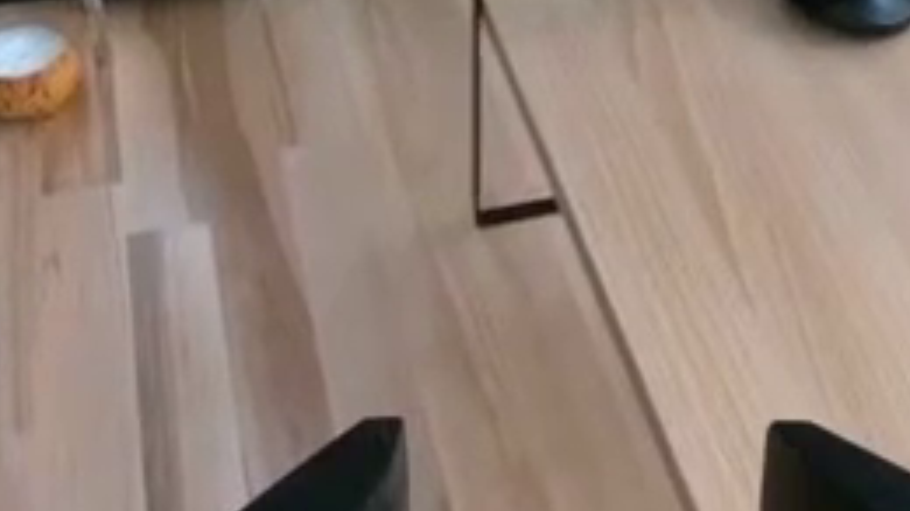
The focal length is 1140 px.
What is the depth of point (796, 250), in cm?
42.3
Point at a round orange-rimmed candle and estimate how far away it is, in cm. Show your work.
Position in the image: (29, 61)
Opposite edges: (26, 26), (26, 117)
Span in pixels = 117 − 26 = 91 px
True span ≈ 5.4 cm
Depth = focal length × true span ÷ span in pixels = 1140 × 5.4 ÷ 91 = 67.6 cm
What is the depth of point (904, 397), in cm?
38.2
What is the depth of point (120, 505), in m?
0.51
